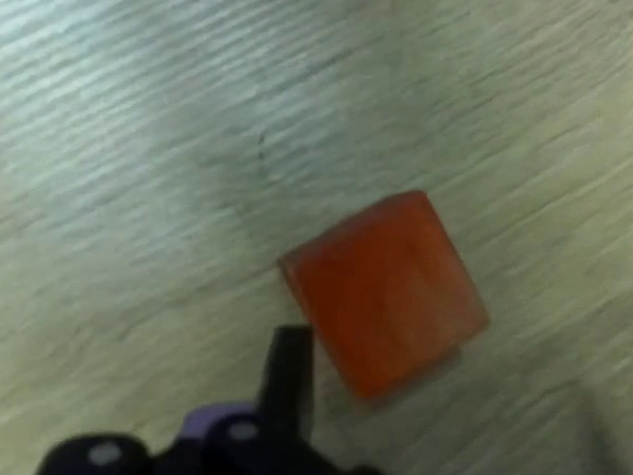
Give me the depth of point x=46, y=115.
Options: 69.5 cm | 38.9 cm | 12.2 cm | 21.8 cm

21.8 cm

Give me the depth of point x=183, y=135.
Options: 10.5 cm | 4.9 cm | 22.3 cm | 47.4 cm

22.3 cm

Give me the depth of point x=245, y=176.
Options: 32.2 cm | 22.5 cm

22.5 cm

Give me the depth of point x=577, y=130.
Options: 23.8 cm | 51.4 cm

23.8 cm

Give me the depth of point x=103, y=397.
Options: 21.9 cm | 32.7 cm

21.9 cm

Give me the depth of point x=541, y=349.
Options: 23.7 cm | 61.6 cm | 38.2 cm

23.7 cm

